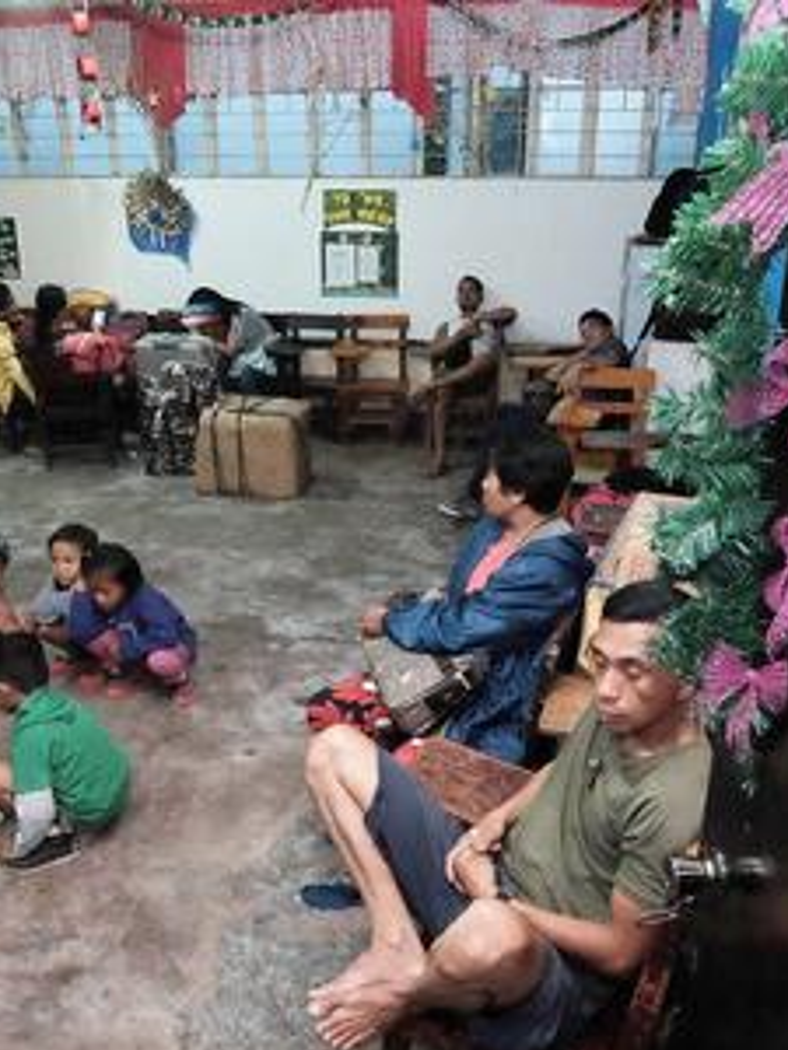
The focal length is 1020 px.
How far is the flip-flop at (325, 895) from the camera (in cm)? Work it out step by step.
Edges: (297, 896), (361, 893)
Real span ≈ 20.1 cm
Span in pixels = √((361 − 297)² + (896 − 893)²) = 64 px
Distance = focal length × real span ÷ span in pixels = 1020 × 20.1 ÷ 64 = 320.3 cm
